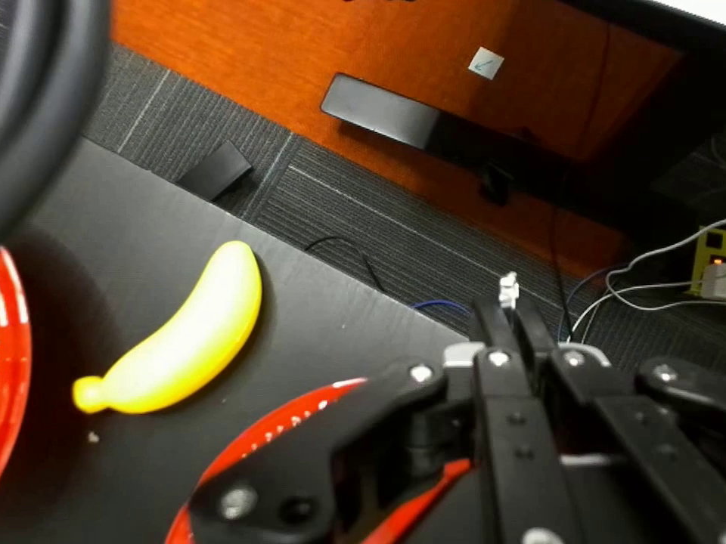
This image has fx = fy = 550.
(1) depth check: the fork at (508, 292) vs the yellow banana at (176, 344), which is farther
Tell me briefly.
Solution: The yellow banana.
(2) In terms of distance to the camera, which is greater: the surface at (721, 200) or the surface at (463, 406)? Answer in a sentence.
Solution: The more distant is the surface at (721, 200).
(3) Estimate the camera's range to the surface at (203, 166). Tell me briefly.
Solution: Roughly 104.5 centimeters from the viewpoint.
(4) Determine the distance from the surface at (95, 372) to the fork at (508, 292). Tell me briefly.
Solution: Best guess: 19.9 centimeters.
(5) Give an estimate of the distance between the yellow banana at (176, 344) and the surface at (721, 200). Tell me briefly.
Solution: 108.8 centimeters or so.
